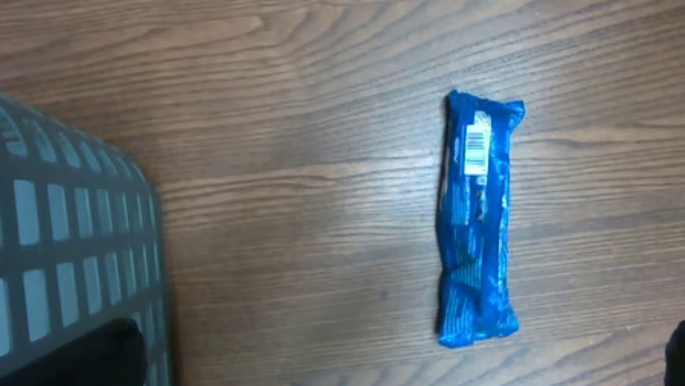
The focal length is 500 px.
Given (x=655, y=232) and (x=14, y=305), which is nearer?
(x=14, y=305)

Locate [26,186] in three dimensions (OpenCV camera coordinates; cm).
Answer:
(-12.4, -0.3, 21.0)

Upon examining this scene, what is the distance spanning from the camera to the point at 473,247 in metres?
0.36

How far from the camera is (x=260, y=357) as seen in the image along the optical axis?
393 mm

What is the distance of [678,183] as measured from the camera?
0.37 metres

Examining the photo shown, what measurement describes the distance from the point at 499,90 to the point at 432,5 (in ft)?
0.29

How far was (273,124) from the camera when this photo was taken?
395 millimetres

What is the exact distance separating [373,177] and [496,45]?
0.15 meters

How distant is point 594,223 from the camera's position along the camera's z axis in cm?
37.7

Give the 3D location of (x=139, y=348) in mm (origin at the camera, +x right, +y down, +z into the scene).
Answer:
(-36, 28, 95)

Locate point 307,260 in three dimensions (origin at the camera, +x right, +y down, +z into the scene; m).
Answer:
(-0.026, 0.052, 0.392)

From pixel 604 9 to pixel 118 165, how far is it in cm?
38.2

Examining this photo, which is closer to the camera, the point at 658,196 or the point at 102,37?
the point at 658,196

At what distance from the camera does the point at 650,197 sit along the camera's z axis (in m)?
0.38

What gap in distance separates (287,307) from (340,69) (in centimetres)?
19.0

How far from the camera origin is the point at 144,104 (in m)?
0.40

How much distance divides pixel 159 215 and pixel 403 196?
0.19 metres

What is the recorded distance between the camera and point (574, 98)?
38.0 cm

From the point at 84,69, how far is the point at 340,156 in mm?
210

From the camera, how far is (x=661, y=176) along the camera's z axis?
0.37 metres
